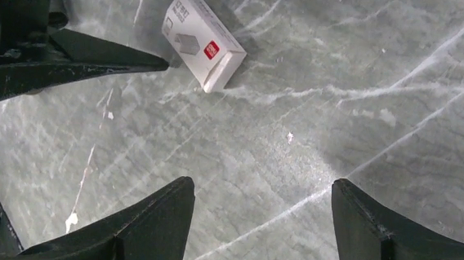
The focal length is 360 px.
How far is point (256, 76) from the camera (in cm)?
20.4
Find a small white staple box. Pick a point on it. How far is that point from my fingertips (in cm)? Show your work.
Where the fingertips would meet: at (262, 186), depth ≈ 14.9 cm
Small white staple box: at (212, 54), depth ≈ 19.7 cm
Ahead = object depth - fingertip depth = 19.7 - 14.9 = 4.8 cm
Right of the fingertips ≈ -2.9 cm
Down from the fingertips ≈ -6.8 cm
Total distance = √(ahead² + right² + down²) = √(4.8² + (-2.9)² + (-6.8)²) = 8.8 cm
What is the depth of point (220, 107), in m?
0.222
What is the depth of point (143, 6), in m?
0.259
